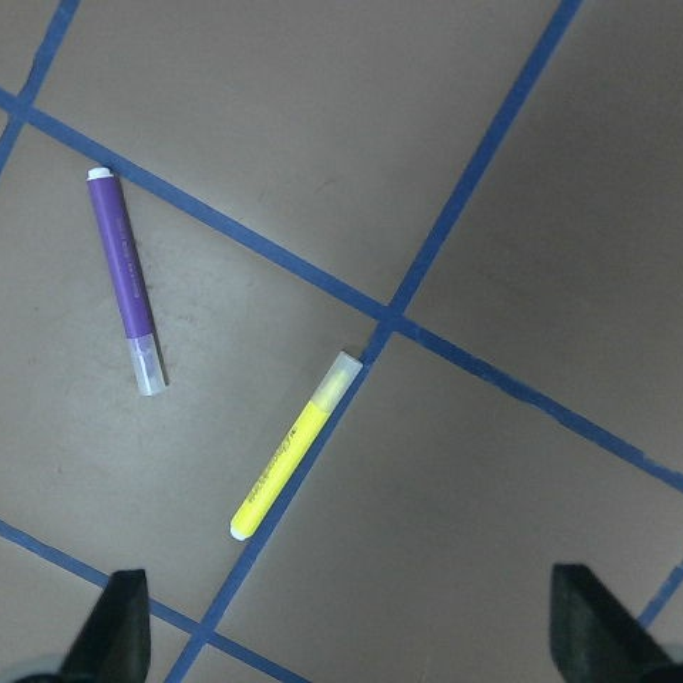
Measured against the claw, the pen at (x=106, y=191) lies left.
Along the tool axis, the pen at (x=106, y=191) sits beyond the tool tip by 222 mm.
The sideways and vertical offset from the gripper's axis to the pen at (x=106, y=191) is 119 mm left and 118 mm up.
